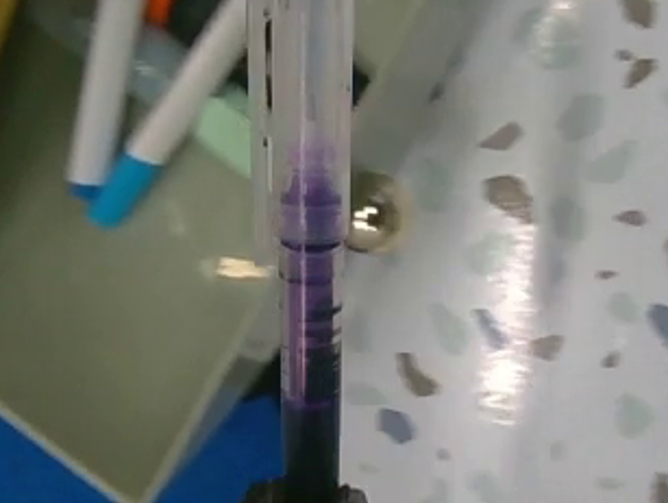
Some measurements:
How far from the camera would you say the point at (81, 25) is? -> roughly 0.283 m
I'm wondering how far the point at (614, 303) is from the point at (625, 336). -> roughly 0.012 m
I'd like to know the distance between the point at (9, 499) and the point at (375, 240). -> roughly 0.255 m
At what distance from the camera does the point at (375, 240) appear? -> roughly 0.237 m
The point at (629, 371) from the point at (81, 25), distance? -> roughly 0.212 m
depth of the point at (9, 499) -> roughly 0.390 m
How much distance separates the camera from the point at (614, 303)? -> roughly 0.278 m
